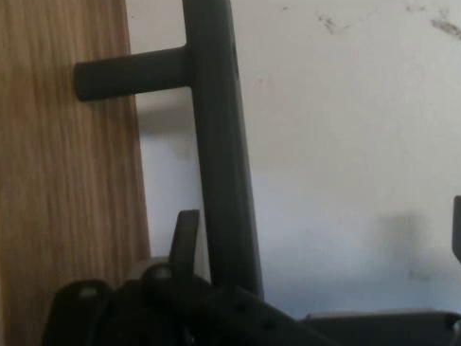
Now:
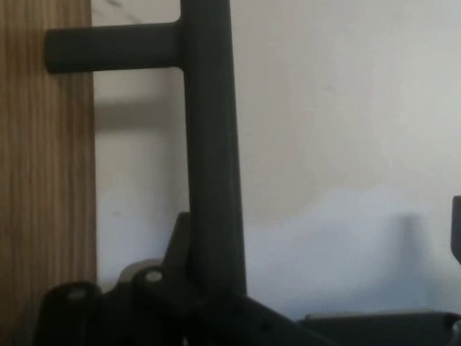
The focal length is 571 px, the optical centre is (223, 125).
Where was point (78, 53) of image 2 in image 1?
moved
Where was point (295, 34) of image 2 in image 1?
out of view
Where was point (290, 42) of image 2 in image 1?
out of view
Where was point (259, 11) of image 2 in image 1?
out of view
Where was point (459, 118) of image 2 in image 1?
out of view
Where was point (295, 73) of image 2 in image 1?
out of view
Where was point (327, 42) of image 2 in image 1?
out of view
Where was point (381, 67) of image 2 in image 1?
out of view
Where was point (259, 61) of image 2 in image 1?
out of view
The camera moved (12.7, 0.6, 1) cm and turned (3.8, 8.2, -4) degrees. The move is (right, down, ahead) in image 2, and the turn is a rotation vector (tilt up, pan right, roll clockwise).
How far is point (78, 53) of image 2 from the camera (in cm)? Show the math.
In image 1: it moved, so can't triangulate
Depth by eye ≈ 15.3 cm
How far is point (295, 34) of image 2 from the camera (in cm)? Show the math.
In image 1: out of view, so can't triangulate
Depth by eye ≈ 23.7 cm
